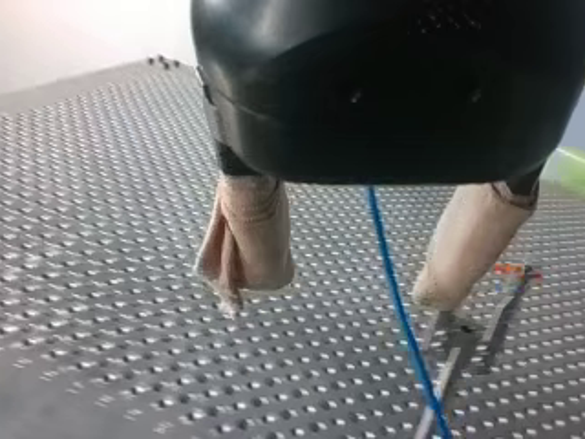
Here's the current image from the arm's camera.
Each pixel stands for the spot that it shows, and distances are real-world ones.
Give an estimate of the distance between point (147, 383) and point (211, 302).
Answer:
About 0.093 m apart.
Estimate how far point (159, 37) lies from point (119, 22) in the physical scene.
Answer:
0.119 m or so.
Roughly how far is point (99, 339) from point (170, 165) in the actual scene?
Answer:
It comes to 0.288 m.
Measure how much further back point (119, 22) is relative to point (211, 302).
Answer:
Approximately 1.073 m.
Depth estimate for point (159, 37), please.
Answer:
It's 1.482 m away.
From the camera, how far is point (147, 383)?
Answer:
0.354 m, roughly.
the depth at point (138, 19)?
Answer:
Around 1.485 m.
